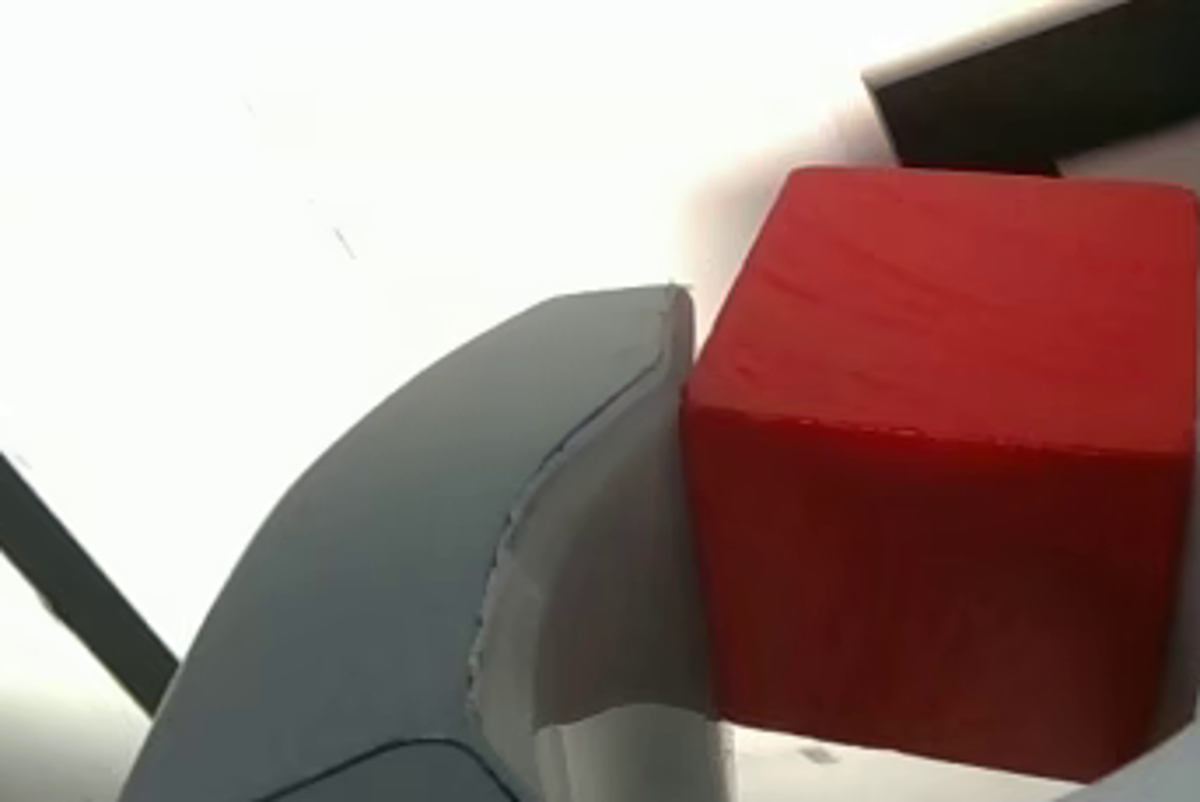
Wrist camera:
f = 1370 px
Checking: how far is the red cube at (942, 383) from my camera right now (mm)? 105mm.
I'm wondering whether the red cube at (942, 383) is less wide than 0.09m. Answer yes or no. Yes.
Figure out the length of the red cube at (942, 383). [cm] 5.3cm.
